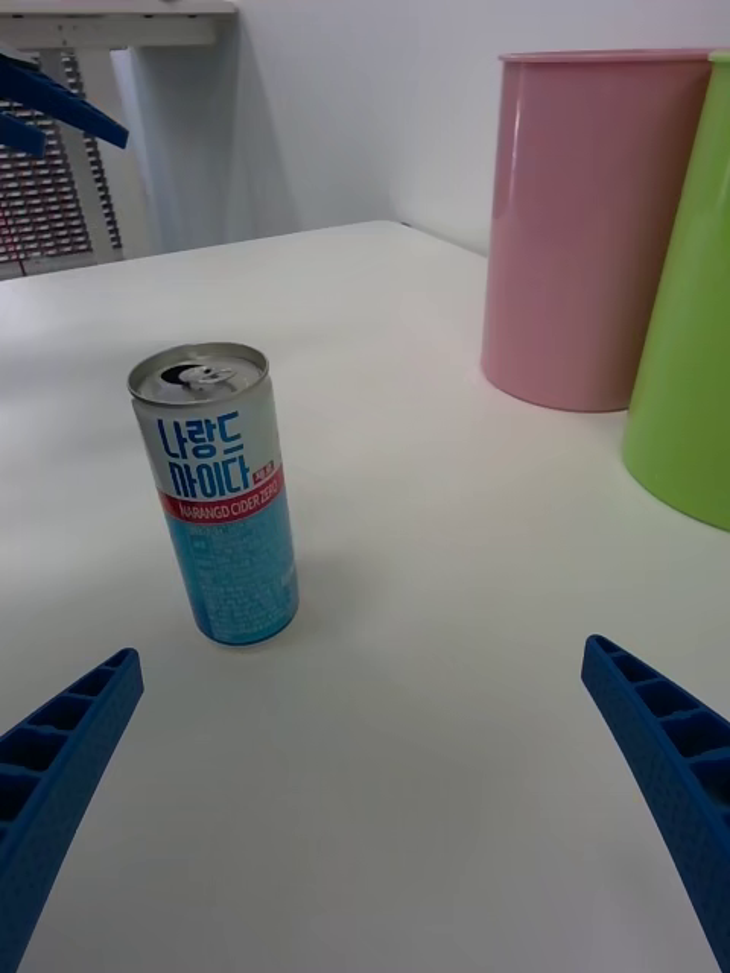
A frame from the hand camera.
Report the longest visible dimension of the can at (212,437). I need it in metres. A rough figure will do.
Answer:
0.13m
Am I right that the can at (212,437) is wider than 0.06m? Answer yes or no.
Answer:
no
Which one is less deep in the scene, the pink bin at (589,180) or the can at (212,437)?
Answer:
the can
